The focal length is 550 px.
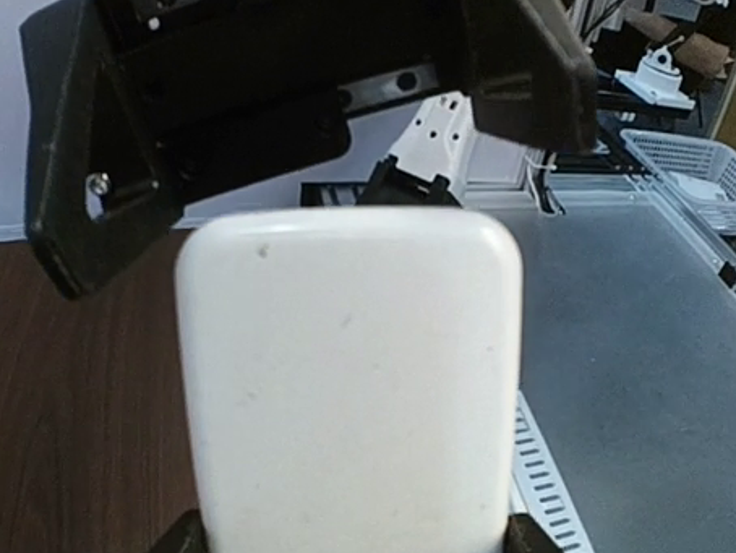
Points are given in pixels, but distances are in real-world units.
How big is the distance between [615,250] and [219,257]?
0.668 meters

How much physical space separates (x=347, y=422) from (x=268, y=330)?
18 millimetres

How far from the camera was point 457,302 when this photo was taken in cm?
7.8

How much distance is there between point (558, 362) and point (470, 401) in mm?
456

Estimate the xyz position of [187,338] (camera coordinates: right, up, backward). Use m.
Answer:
(-0.027, -0.009, -0.077)

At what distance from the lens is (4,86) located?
0.489m

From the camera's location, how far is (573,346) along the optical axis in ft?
1.700

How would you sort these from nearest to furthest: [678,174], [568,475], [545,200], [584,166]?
[568,475], [545,200], [584,166], [678,174]

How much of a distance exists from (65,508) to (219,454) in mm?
357

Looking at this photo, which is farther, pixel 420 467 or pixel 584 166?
pixel 584 166

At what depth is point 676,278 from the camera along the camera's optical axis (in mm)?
621

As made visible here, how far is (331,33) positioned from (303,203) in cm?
54.6

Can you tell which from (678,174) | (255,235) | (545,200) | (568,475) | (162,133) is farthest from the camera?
(678,174)

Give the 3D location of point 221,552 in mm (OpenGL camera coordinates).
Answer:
(-24, -46, -81)

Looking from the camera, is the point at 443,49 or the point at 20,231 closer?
the point at 443,49

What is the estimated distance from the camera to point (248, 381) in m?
0.077

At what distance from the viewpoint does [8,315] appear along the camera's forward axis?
0.463 m

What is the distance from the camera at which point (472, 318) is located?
7.8 centimetres

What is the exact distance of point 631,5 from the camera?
22.01 inches

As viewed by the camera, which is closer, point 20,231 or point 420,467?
point 420,467

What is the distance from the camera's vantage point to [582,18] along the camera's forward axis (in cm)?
55.8

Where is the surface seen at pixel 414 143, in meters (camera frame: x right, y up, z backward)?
(0.037, 0.106, -0.428)

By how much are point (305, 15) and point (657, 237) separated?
696 mm
